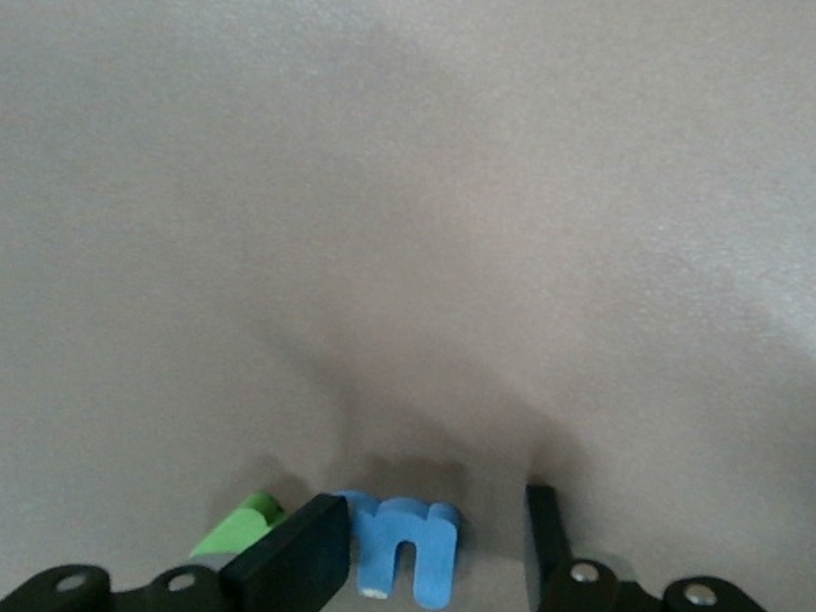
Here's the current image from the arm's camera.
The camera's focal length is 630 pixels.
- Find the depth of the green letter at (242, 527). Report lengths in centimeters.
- 14.2 cm
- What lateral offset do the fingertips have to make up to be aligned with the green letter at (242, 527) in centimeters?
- left by 4.0 cm
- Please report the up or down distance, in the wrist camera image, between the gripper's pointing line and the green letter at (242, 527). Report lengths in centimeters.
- up by 1.3 cm
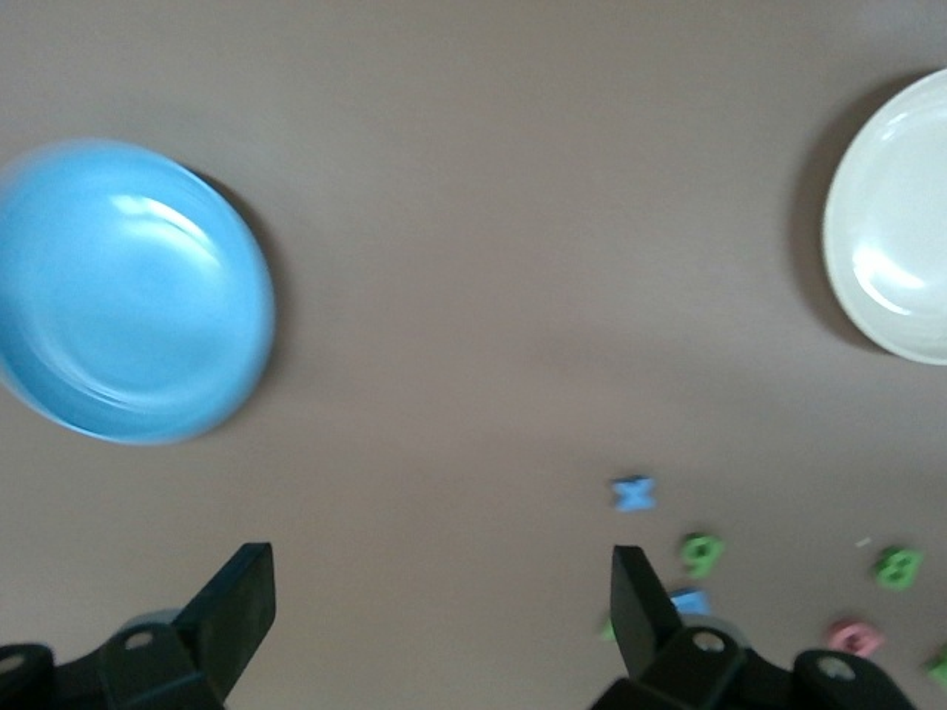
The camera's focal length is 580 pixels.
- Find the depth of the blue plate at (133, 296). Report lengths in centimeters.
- 40.7 cm
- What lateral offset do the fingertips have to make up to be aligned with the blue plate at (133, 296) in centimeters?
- left by 23.6 cm
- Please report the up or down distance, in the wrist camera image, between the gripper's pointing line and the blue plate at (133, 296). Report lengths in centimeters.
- up by 8.7 cm
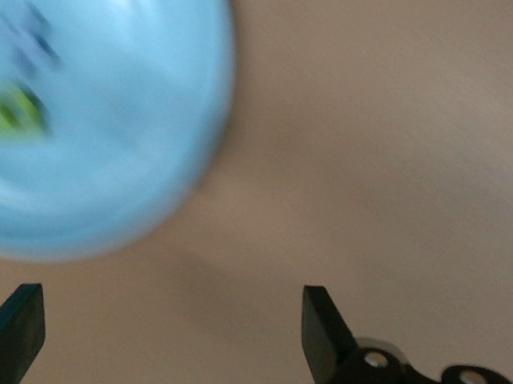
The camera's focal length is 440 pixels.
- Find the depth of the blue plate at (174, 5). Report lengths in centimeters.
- 19.2 cm
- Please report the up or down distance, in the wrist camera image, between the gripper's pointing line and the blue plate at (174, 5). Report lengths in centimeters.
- up by 12.1 cm
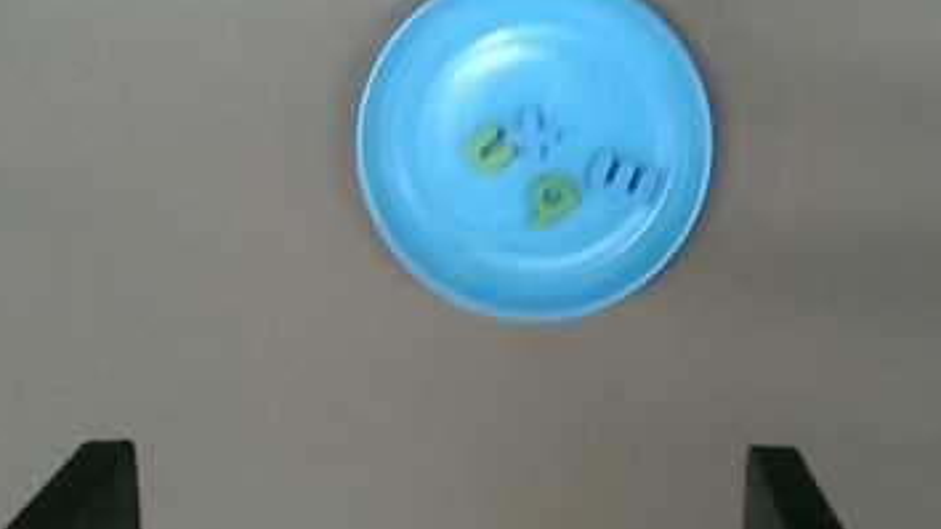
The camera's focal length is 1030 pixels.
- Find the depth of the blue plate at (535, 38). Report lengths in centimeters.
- 59.2 cm
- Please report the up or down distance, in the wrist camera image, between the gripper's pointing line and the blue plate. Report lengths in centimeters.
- up by 6.8 cm
